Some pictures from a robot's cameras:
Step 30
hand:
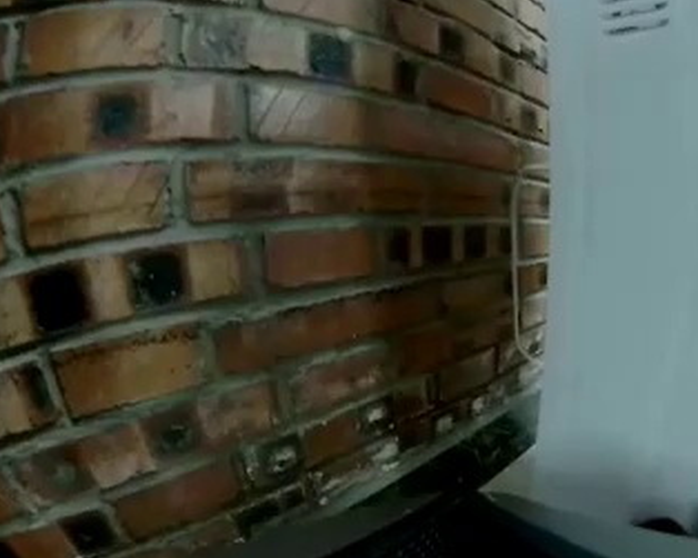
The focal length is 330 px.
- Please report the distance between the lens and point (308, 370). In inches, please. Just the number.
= 12.3
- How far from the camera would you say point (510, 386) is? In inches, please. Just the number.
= 18.4
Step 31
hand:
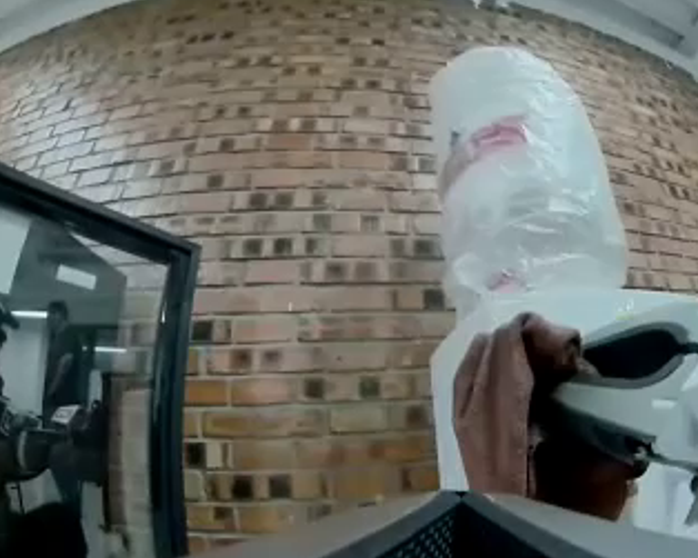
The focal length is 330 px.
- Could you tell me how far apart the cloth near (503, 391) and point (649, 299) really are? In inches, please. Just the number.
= 8.9
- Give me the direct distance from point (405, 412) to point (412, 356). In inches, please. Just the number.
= 4.4
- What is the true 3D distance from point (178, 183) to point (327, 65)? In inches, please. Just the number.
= 21.8
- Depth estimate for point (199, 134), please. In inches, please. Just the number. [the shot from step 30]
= 10.1
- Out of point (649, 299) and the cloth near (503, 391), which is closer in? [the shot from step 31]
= cloth near (503, 391)
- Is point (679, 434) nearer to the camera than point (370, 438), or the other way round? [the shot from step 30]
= point (679, 434)
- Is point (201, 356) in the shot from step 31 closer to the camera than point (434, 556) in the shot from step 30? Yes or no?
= No
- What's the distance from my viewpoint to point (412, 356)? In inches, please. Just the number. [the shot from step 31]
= 25.3
